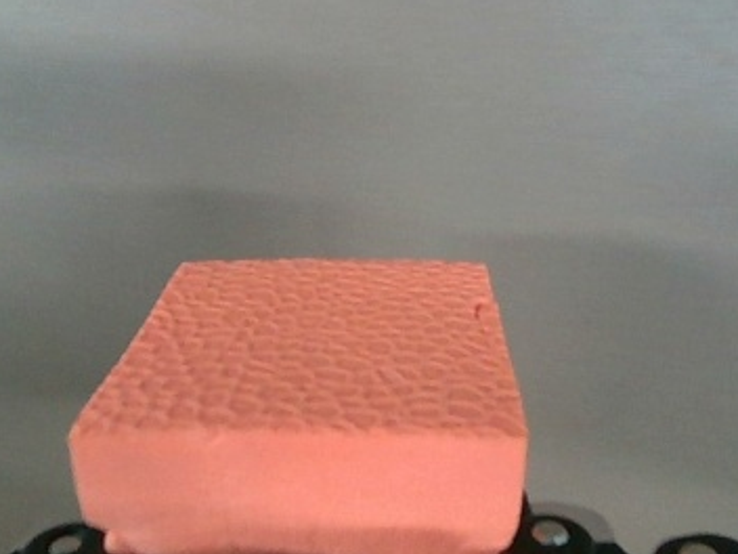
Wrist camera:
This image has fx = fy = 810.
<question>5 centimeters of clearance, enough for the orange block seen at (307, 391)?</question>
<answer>no</answer>
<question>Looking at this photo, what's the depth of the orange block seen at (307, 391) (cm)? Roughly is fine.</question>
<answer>12 centimeters</answer>
